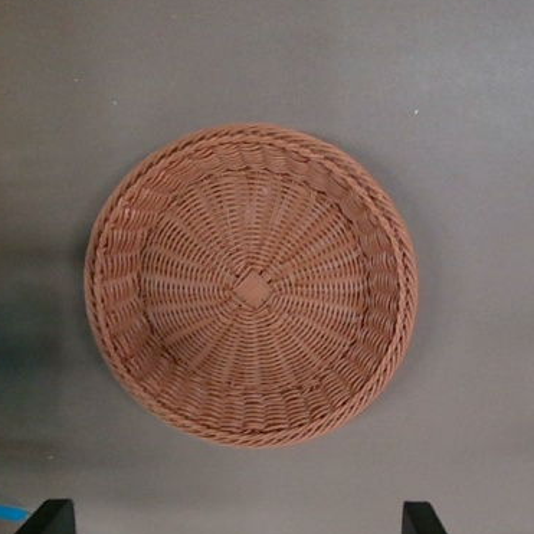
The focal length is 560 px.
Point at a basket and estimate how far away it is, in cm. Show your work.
Position in the image: (254, 274)
Edges: (134, 168), (369, 402)
Apparent size = √((369 - 134)² + (402 - 168)²) = 332 px
Physical size ≈ 28.9 cm
Depth = focal length · physical size / apparent size = 560 · 28.9 / 332 = 48.7 cm
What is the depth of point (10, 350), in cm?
57.7
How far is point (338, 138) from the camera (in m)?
0.50
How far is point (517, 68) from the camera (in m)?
0.47
